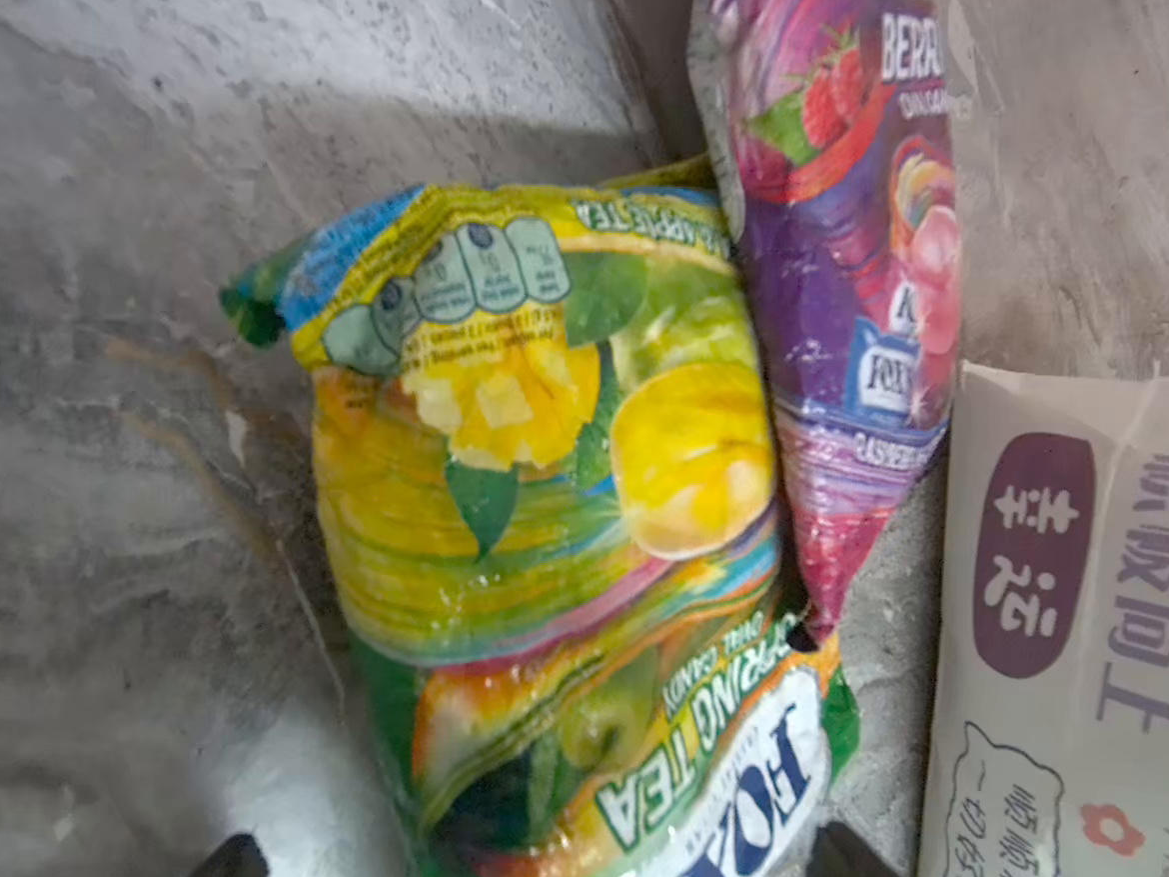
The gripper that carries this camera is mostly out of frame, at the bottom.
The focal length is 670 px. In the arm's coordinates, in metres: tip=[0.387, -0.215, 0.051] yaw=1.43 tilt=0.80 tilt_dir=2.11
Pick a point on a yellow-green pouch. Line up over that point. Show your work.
Yellow-green pouch: pixel (530, 446)
Going straight down, the gripper lands at: (535, 853)
Offset right in the image ~ -0.004 m
Offset up in the image ~ 0.055 m
Image right, in the arm's axes = (cos(yaw), sin(yaw)) = (cos(1.43), sin(1.43)) = (0.140, 0.990)
Image up, in the arm's axes = (-sin(yaw), cos(yaw)) = (-0.990, 0.140)
Move = offset right * image right + offset up * image up = -0.004 * (0.140, 0.990) + 0.055 * (-0.990, 0.140) = (-0.055, 0.004) m
Target = tip + move = (0.387, -0.215) + (-0.055, 0.004) = (0.332, -0.211) m
Distance to move = sqrt((-0.055)**2 + 0.004**2) = 0.055 m
Lined up before the move (within 0.02 m)? 0.055 >= 0.02, so no
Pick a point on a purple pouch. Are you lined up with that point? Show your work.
Purple pouch: pixel (843, 225)
Going straight down, the gripper lands at: (535, 853)
Offset right in the image ~ 0.058 m
Offset up in the image ~ 0.093 m
Image right, in the arm's axes = (cos(yaw), sin(yaw)) = (cos(1.43), sin(1.43)) = (0.140, 0.990)
Image up, in the arm's axes = (-sin(yaw), cos(yaw)) = (-0.990, 0.140)
Move = offset right * image right + offset up * image up = 0.058 * (0.140, 0.990) + 0.093 * (-0.990, 0.140) = (-0.084, 0.070) m
Target = tip + move = (0.387, -0.215) + (-0.084, 0.070) = (0.303, -0.145) m
Distance to move = sqrt((-0.084)**2 + 0.070**2) = 0.109 m
Lined up (within 0.02 m)? 0.109 >= 0.02, so no
